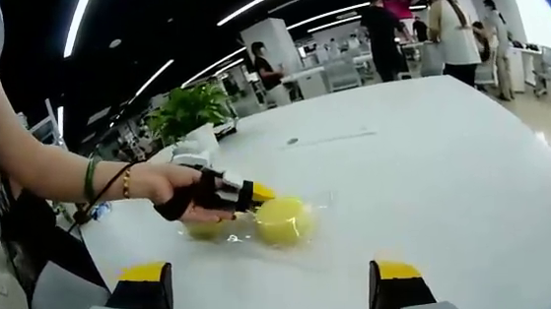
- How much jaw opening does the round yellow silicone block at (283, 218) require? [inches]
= 3
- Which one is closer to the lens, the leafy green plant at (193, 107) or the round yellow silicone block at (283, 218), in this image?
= round yellow silicone block
